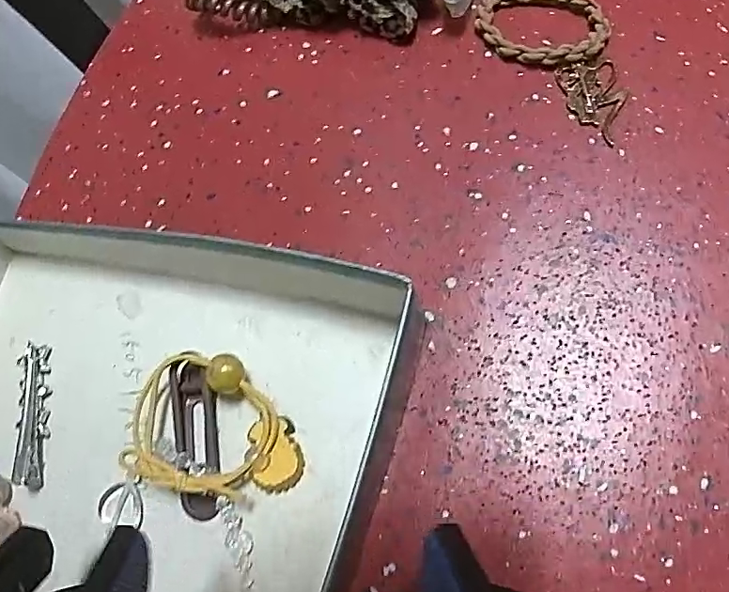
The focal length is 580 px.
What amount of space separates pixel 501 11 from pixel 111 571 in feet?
0.85

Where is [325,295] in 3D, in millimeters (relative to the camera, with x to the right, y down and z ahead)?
(-13, 0, 193)

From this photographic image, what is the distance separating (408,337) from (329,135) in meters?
0.10

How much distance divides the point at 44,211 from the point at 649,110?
279 mm

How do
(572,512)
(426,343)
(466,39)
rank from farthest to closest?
(466,39), (426,343), (572,512)

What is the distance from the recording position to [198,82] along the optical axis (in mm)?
260

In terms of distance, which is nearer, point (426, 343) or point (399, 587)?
point (399, 587)

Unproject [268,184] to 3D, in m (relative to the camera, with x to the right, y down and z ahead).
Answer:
(-0.038, -0.045, 0.229)

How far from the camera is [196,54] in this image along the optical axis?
0.27 meters

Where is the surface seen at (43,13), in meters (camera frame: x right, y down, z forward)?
(-0.315, -0.313, 0.488)

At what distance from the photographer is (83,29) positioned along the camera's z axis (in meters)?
0.55

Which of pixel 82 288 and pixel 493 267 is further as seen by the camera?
pixel 82 288

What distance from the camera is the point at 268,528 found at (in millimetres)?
177

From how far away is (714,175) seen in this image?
19.2 centimetres

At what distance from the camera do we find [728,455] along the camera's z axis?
6.25 inches

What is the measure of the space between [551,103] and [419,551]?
174 millimetres

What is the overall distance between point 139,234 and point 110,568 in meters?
0.13

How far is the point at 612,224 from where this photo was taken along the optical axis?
0.637 feet

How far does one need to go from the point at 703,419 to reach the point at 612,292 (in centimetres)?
5.2

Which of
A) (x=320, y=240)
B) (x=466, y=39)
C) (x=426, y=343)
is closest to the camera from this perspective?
(x=426, y=343)

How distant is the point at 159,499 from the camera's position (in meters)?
0.19

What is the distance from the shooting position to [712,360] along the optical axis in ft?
0.56

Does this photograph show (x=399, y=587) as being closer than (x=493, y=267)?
Yes
